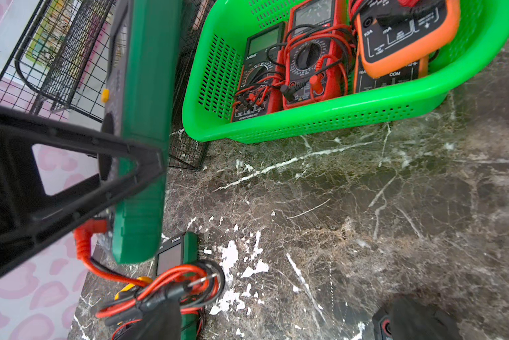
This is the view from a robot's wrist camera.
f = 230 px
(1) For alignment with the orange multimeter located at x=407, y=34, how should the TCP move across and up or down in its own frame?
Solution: 4.0 inches right and 4.2 inches up, then it's aligned.
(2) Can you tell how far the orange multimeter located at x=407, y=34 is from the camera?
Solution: It's 7.3 inches away.
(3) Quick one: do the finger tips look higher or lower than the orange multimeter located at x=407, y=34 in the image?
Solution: In the image, the finger tips appear lower than the orange multimeter located at x=407, y=34.
